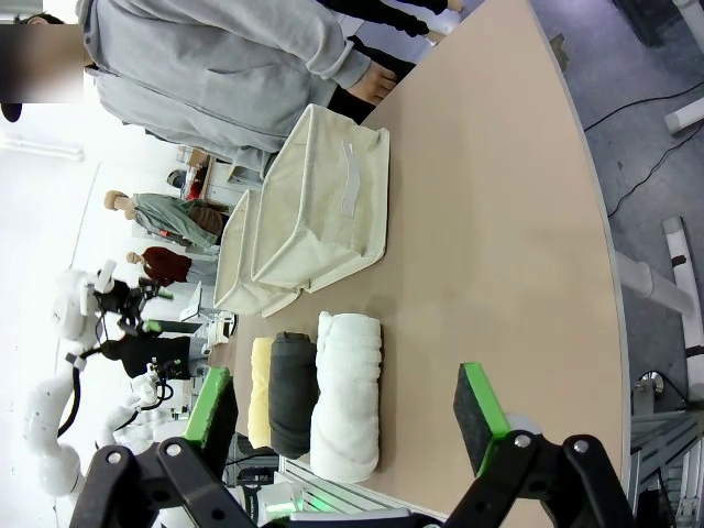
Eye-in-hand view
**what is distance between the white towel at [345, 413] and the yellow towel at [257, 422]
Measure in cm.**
37.2

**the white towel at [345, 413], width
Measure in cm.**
7.3

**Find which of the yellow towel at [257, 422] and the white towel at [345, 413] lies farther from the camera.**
yellow towel

